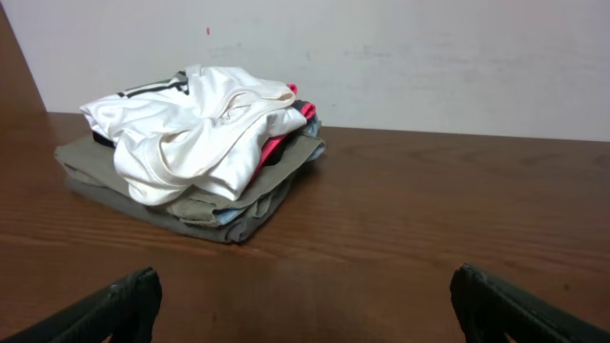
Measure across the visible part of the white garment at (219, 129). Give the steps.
Physical size ~ 19.6 cm
Opposite edges: (115, 167), (289, 105)
Size in pixels = sqrt((289 - 115)**2 + (167 - 105)**2) = 185 px
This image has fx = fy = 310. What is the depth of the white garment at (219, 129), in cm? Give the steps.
Distance from the camera = focal length * physical size / size in pixels = 310 * 19.6 / 185 = 32.8 cm
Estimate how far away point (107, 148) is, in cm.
37.5
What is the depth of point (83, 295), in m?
0.276
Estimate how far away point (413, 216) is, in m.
0.393
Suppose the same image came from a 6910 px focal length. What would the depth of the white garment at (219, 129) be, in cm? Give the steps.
Distance from the camera = focal length * physical size / size in pixels = 6910 * 19.6 / 185 = 732.1 cm
